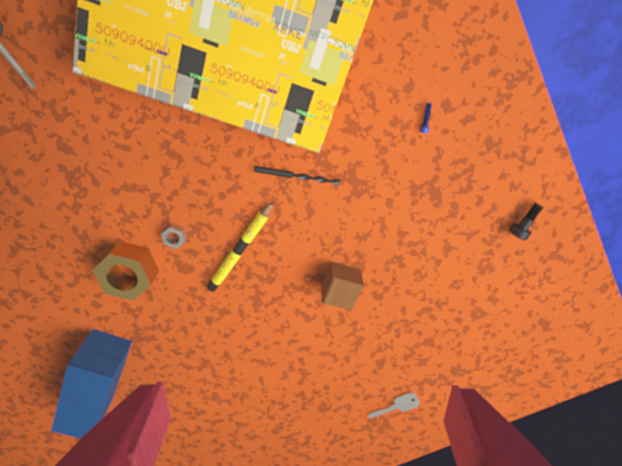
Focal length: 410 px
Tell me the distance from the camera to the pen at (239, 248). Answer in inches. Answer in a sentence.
It's about 12.6 in away.
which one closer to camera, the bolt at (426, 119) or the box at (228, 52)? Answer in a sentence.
The box is nearer the lens.
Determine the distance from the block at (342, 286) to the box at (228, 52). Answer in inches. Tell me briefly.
Close to 7.1 in.
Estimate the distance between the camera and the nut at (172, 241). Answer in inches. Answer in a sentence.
Its depth is about 12.6 in.
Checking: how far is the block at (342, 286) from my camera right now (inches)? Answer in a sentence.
The block at (342, 286) sits about 12.4 in away.
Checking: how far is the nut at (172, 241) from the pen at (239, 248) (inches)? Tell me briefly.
About 2.1 in.
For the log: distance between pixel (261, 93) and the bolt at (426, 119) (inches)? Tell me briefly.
Estimated: 4.5 in.
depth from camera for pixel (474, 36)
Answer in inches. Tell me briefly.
Roughly 10.2 in.
